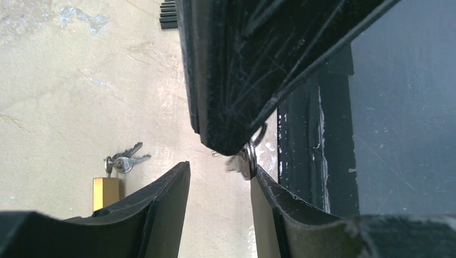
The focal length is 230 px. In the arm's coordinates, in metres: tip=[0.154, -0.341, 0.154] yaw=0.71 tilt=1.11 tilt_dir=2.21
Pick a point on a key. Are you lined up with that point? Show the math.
Key: pixel (124, 163)
Going straight down, the gripper lands at: (219, 168)
Offset right in the picture ≈ -0.095 m
Offset up in the picture ≈ 0.017 m
Picture right, in the arm's axes = (cos(yaw), sin(yaw)) = (cos(0.71), sin(0.71)) = (0.758, 0.652)
Picture up, in the arm's axes = (-sin(yaw), cos(yaw)) = (-0.652, 0.758)
Move = offset right × picture right + offset up × picture up = -0.095 × (0.758, 0.652) + 0.017 × (-0.652, 0.758) = (-0.083, -0.049) m
Goal = tip + move = (0.154, -0.341) + (-0.083, -0.049) = (0.071, -0.390) m
Distance to move = √((-0.083)² + (-0.049)²) = 0.096 m
Lined up (within 0.02 m)? 0.096 ≥ 0.02, so no
